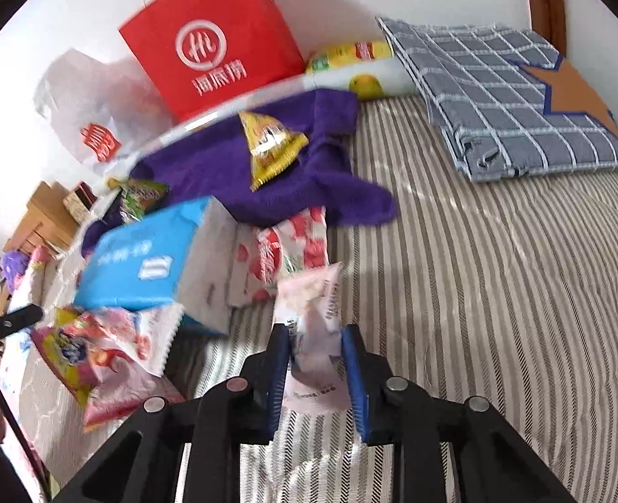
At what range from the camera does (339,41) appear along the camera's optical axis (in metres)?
0.37

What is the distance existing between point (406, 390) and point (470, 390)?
2.79 inches

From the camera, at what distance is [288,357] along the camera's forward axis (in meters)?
0.10

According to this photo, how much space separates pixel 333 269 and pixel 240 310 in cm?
8.7

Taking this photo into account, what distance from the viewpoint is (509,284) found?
133 millimetres

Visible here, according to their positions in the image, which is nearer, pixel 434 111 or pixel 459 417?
pixel 459 417

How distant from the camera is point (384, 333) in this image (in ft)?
0.47

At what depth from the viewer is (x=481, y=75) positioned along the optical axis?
0.701 feet

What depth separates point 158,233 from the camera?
0.557 ft

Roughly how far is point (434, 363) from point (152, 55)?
1.694 ft

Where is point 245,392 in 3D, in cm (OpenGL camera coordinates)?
(-2.0, -4.3, -7.4)

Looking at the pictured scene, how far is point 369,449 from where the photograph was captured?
0.11 meters

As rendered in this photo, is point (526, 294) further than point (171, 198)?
No

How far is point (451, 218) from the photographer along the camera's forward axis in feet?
0.57

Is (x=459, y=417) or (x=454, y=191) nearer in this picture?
(x=459, y=417)

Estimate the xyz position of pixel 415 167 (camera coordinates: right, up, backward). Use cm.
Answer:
(9.1, 7.3, -21.5)

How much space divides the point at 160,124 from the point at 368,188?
44.0cm

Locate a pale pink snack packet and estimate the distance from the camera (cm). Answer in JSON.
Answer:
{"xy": [313, 332], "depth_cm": 10.4}

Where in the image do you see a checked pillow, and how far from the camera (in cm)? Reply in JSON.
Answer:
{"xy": [509, 91], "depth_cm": 19.1}
